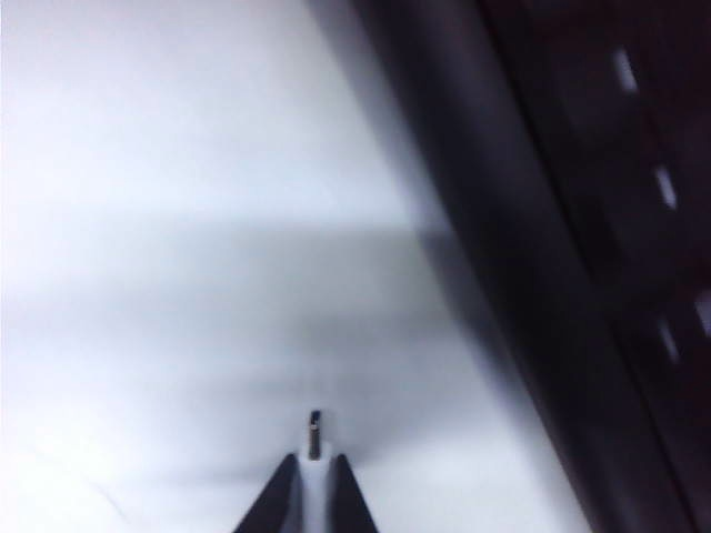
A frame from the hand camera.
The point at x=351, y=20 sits 9 cm from the camera.
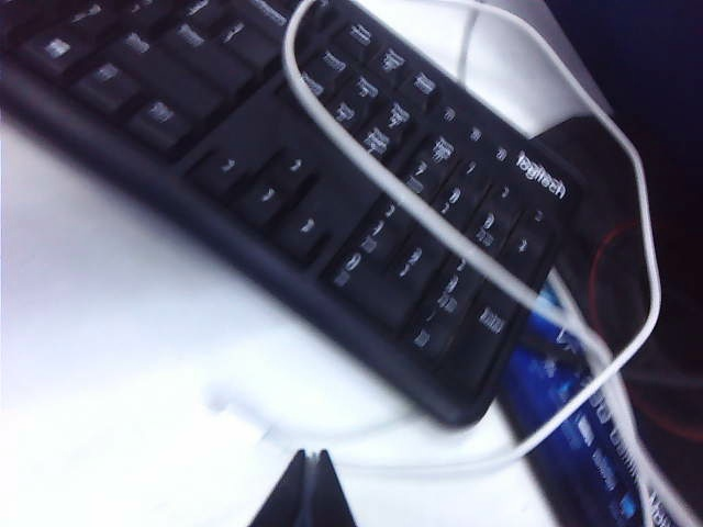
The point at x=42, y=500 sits 16 cm from the camera.
